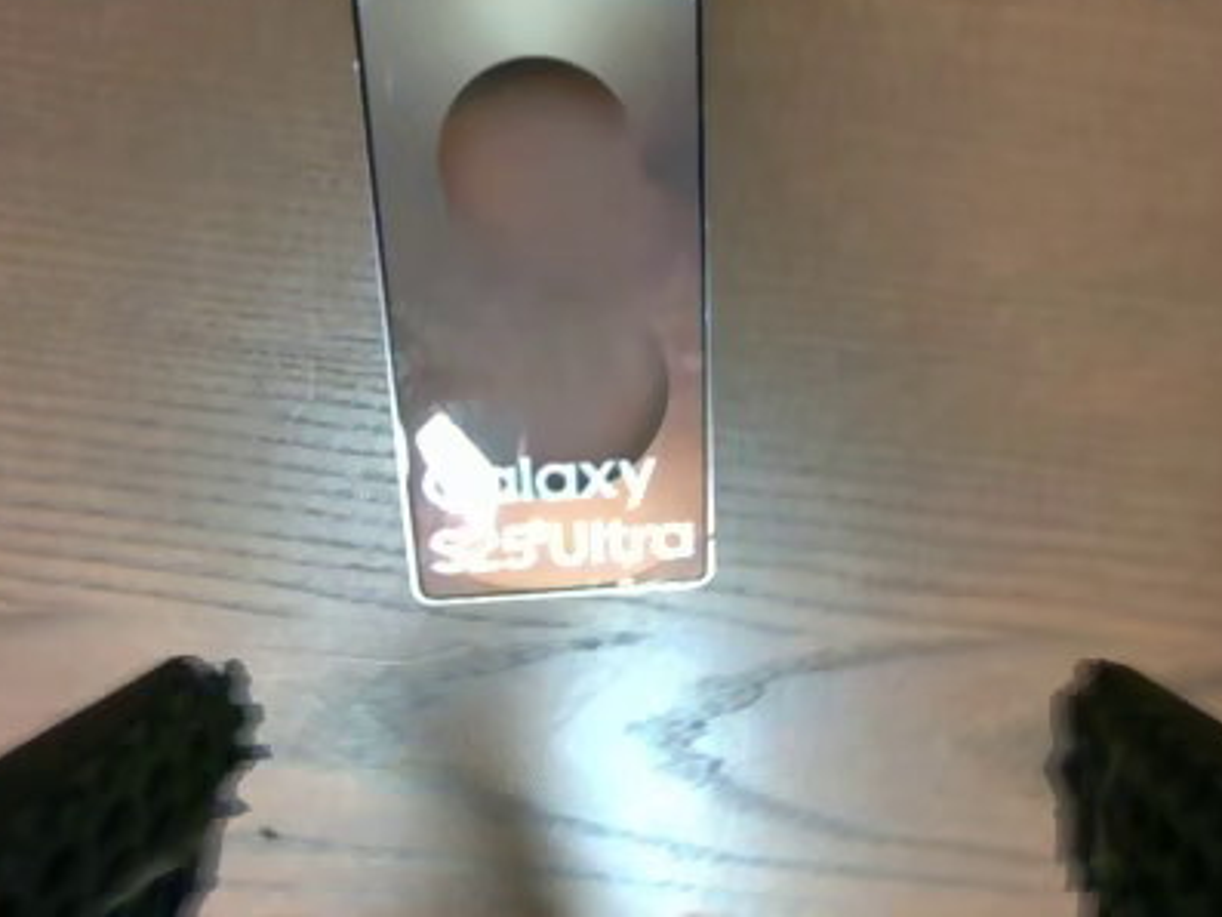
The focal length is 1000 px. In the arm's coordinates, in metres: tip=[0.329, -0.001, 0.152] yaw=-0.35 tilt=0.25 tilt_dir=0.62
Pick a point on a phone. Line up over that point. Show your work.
Phone: at (527, 13)
Spot straight below the gripper: (561, 342)
Error right in the image: about -0.007 m
Error up in the image: about 0.076 m
Image right, in the arm's axes = (cos(yaw), sin(yaw)) = (cos(-0.35), sin(-0.35)) = (0.939, -0.343)
Image up, in the arm's axes = (-sin(yaw), cos(yaw)) = (0.343, 0.939)
Move = error right * image right + error up * image up = -0.007 * (0.939, -0.343) + 0.076 * (0.343, 0.939) = (0.019, 0.074) m
New position = tip + move = (0.329, -0.001) + (0.019, 0.074) = (0.348, 0.073) m
Length of the move = sqrt(0.019^2 + 0.074^2) = 0.076 m
Lined up to begin with (within 0.02 m)? 0.076 >= 0.02, so no
